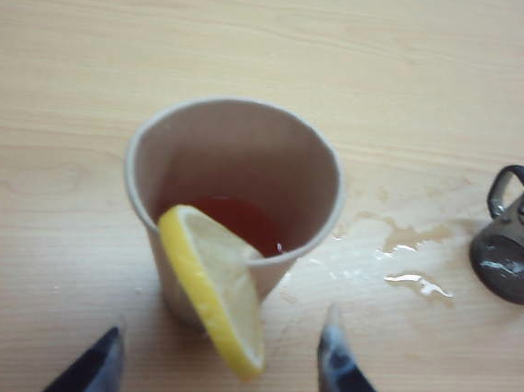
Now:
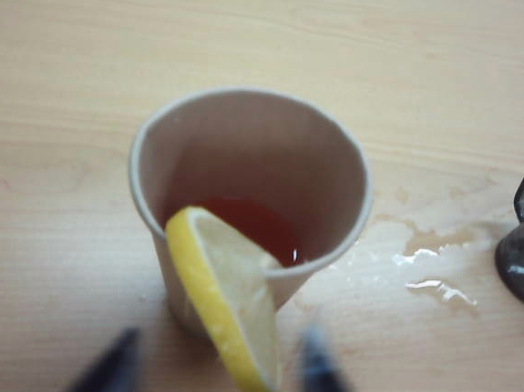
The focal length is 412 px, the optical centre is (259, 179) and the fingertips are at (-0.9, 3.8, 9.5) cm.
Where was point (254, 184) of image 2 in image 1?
[240, 184]
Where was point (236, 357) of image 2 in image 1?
[221, 332]
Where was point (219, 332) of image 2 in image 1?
[205, 310]
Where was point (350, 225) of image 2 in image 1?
[326, 220]
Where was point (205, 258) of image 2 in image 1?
[193, 248]
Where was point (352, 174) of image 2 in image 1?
[328, 175]
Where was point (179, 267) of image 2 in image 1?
[170, 256]
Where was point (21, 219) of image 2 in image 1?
[22, 219]
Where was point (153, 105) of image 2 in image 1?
[146, 111]
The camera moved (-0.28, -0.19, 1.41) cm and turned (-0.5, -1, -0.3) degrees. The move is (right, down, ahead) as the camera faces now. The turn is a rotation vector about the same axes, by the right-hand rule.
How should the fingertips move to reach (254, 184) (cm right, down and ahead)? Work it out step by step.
In image 1: (240, 184)
Lens distortion: small
Corrected for the turn = (240, 184) rotated by (0.5, 1, 0.3) degrees = (247, 180)
Shift in x = 247 − 254 = -7 px, too small to triangulate
Depth by eye ≈ 18.4 cm
Right of the camera = (x − centre x) × depth / focal length = (254 − 259) × 18.4 / 412 = -0.2 cm
Down from the camera = (y − centre y) × depth / focal length = (184 − 179) × 18.4 / 412 = 0.2 cm
Offset = (right, down, depth) − fingertips = (-0.2, 0.2, 18.4) − (-0.9, 3.8, 9.5) = (0.7, -3.6, 8.9) cm
Between the fingers? no
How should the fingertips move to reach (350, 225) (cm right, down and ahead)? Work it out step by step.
In image 1: (326, 220)
Lens distortion: small
Corrected for the turn = (326, 220) rotated by (0.5, 1, 0.3) degrees = (333, 217)
Shift in x = 333 − 350 = -17 px
Pixels from centre = 333 − 259 = 74 px
Depth = (focal length × move right − pixels from centre × move ahead) / shift = (412 × (-0.28) − 74 × 1.41) / (-17) = (-115.36 − 104.34) / (-17) = -219.7 / (-17) = 12.9 cm
Right of the camera = (x − centre x) × depth / focal length = (350 − 259) × 12.9 / 412 = 2.8 cm
Down from the camera = (y − centre y) × depth / focal length = (225 − 179) × 12.9 / 412 = 1.4 cm
Offset = (right, down, depth) − fingertips = (2.8, 1.4, 12.9) − (-0.9, 3.8, 9.5) = (3.7, -2.4, 3.4) cm
Between the fingers? no
